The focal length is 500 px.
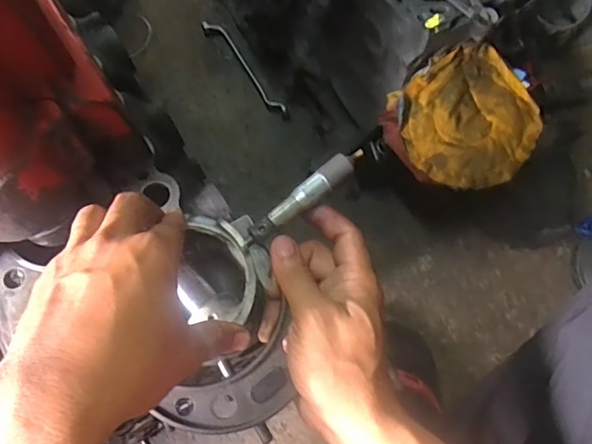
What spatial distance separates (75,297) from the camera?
0.726 ft

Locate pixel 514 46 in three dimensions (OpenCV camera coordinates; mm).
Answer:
(294, -236, 699)

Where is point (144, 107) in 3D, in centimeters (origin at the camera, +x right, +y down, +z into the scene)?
(-14.3, -10.8, 46.9)

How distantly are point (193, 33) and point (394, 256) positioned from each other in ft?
1.670

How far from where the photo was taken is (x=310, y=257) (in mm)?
343

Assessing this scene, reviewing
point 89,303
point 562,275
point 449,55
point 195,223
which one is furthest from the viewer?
point 562,275

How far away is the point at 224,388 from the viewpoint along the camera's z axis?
313 millimetres

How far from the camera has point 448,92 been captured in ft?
1.955

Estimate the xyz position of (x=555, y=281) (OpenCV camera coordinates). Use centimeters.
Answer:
(36.2, 8.3, 72.6)

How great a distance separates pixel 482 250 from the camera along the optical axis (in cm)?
73.7

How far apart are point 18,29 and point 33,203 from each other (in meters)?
0.104

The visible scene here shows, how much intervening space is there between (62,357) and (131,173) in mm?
257

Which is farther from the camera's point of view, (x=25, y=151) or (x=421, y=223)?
(x=421, y=223)

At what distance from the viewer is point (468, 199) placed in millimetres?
755

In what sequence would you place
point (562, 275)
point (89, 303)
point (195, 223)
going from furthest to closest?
point (562, 275) > point (195, 223) > point (89, 303)

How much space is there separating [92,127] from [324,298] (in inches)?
8.17

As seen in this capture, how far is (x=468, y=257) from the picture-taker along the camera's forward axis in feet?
2.408

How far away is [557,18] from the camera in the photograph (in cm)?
79.7

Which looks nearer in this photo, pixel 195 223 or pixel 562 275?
pixel 195 223

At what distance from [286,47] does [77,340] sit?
2.102ft

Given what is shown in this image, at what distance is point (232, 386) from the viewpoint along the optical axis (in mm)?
313

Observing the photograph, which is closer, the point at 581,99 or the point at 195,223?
the point at 195,223

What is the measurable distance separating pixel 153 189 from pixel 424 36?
32.9cm
